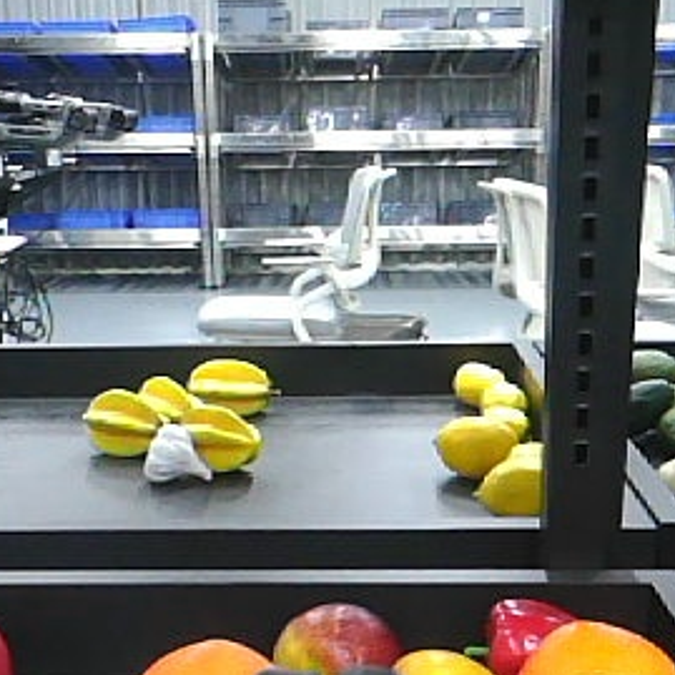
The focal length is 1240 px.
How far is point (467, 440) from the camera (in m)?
1.224
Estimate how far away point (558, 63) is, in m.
0.751
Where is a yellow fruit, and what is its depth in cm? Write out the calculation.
Location: (475, 440)
Edges: (447, 467), (495, 420)
Size in the image = √((495 - 447)² + (467 - 420)²) = 67 px
Physical size ≈ 6.7 cm
Distance from the camera = focal length × physical size / size in the image = 1240 × 6.7 / 67 = 124.0 cm
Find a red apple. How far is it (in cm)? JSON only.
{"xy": [332, 638], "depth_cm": 74.2}
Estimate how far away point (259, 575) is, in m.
0.832
